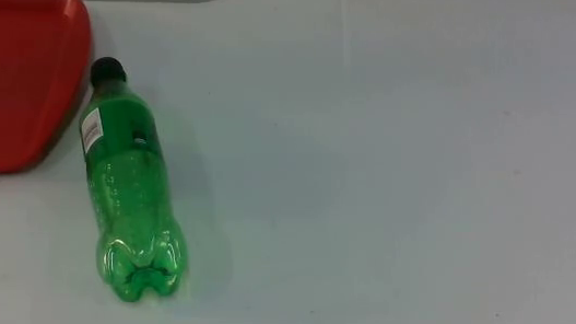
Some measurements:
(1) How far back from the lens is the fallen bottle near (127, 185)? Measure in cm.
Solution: The depth is 47 cm.
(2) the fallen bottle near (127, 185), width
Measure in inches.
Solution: Roughly 2 in.
